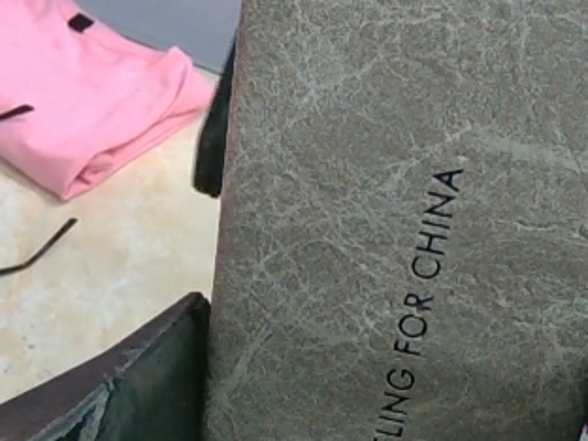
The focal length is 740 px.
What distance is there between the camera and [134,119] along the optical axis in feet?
2.024

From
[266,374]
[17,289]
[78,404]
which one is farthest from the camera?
[17,289]

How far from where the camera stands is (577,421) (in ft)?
0.370

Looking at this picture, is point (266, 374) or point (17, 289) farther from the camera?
point (17, 289)

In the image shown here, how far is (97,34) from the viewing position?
2.239ft

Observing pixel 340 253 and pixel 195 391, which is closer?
pixel 340 253

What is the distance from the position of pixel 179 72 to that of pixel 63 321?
0.256 meters

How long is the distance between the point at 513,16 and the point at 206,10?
69.9 cm

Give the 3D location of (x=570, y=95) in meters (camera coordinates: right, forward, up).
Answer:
(0.038, 0.098, 0.017)

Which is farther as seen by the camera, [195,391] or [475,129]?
[195,391]

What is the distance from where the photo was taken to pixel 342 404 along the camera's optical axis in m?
0.120

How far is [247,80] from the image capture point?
0.357 feet

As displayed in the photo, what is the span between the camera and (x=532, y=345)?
0.361 ft

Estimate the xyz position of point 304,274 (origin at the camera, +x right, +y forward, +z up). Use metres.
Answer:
(0.002, 0.115, -0.008)

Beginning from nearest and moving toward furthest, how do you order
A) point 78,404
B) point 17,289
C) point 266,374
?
1. point 78,404
2. point 266,374
3. point 17,289

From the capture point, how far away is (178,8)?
2.508 ft

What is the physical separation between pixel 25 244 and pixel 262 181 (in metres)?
0.459

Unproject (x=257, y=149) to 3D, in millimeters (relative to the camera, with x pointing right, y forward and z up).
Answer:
(-5, 111, 11)

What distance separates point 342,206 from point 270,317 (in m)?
0.022

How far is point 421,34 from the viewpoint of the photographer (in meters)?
0.100

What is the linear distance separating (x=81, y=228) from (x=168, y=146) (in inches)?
4.70

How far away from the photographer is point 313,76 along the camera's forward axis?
0.106 metres

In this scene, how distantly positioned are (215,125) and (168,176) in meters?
0.471
